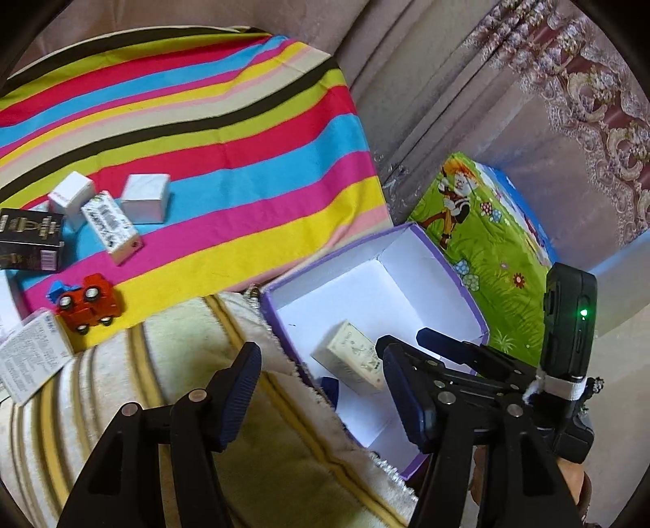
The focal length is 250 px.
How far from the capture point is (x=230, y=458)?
8.8 centimetres

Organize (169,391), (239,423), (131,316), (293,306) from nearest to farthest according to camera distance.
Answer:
(239,423) < (169,391) < (131,316) < (293,306)

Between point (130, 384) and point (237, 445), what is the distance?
68mm

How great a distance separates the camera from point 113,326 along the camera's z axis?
148mm

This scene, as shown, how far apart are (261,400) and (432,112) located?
1032 mm

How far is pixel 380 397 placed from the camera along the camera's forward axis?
0.34 meters

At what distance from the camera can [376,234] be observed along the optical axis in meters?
0.33

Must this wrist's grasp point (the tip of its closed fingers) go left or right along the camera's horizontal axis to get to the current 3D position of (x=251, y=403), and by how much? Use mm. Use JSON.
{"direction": "left", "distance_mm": 37}

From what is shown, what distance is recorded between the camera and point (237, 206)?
26.1cm

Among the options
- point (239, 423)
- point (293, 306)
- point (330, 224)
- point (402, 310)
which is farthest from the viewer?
point (402, 310)

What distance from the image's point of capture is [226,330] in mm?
158

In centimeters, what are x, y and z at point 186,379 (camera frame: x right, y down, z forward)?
(-7.3, 5.4, 11.4)

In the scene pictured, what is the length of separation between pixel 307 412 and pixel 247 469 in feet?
0.18

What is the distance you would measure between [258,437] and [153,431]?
0.06m

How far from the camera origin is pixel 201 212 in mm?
237

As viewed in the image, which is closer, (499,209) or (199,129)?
(199,129)

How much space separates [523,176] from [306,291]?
1.14 metres

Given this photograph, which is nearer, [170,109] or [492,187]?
[170,109]

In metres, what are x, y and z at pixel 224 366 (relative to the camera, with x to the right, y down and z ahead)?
(-0.056, 0.050, 0.130)

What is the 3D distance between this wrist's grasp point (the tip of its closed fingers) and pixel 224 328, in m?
0.07

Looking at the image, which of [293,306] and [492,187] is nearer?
[293,306]

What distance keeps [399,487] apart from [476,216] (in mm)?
611

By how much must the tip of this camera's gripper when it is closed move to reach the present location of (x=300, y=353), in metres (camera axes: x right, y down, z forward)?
(-0.027, 0.063, 0.190)

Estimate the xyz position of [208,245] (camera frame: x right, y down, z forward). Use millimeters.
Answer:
(-109, -33, 223)

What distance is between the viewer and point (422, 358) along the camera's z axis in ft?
0.48

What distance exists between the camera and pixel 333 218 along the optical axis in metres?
0.29

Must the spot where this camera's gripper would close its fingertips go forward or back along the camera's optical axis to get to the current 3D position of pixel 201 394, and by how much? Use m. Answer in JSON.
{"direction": "back", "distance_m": 0.059}
